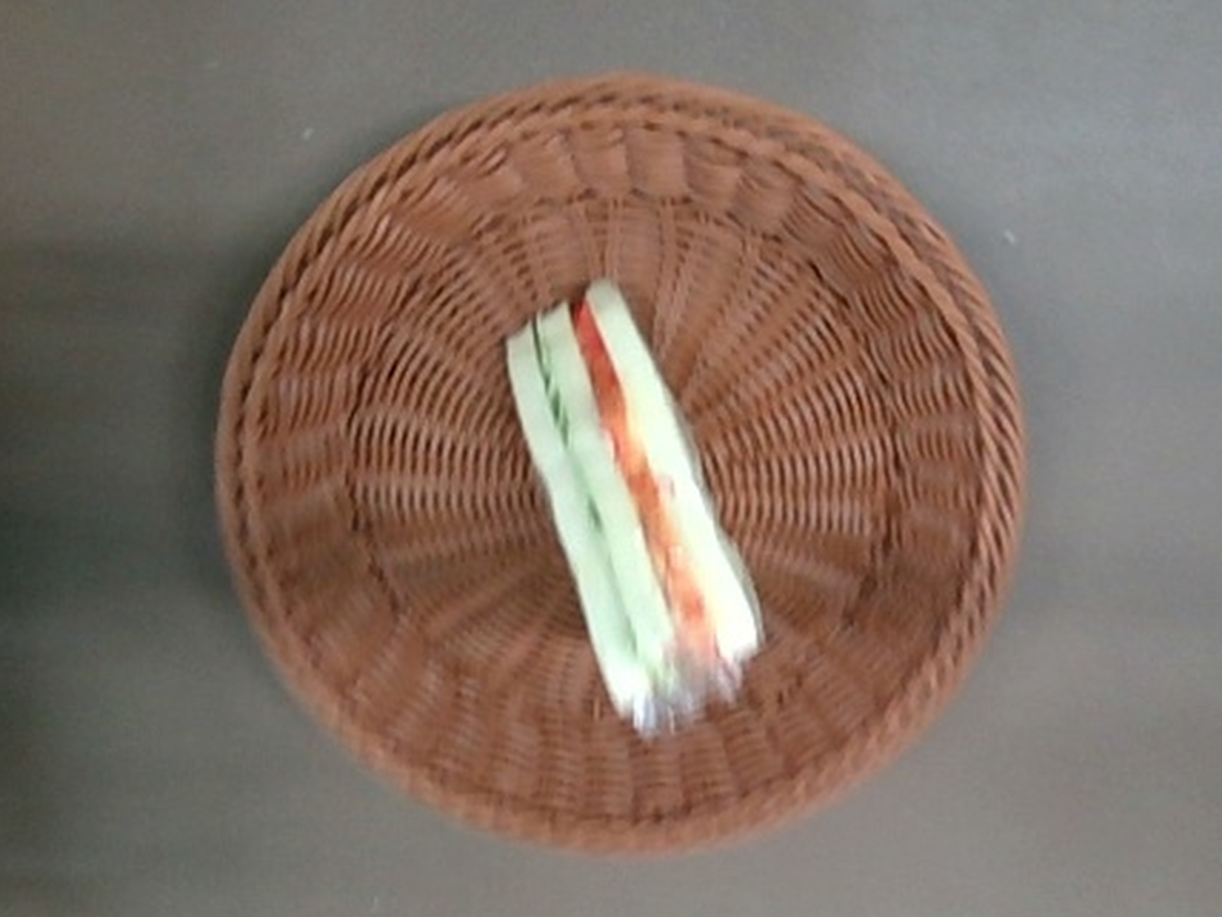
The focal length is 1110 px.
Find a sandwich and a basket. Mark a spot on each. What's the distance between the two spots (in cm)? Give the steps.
Sandwich: at (626, 507), depth ≈ 36.5 cm
Basket: at (375, 275), depth ≈ 39.4 cm
Gap across the image ≈ 12.5 cm
Depth gap = 39.4 - 36.5 = 2.9 cm
Straight-line distance = √(gap across the image² + depth gap²) = √(12.5² + 2.9²) = 12.8 cm
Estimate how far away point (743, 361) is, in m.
0.422
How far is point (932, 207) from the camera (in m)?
0.418
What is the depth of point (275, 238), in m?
0.411
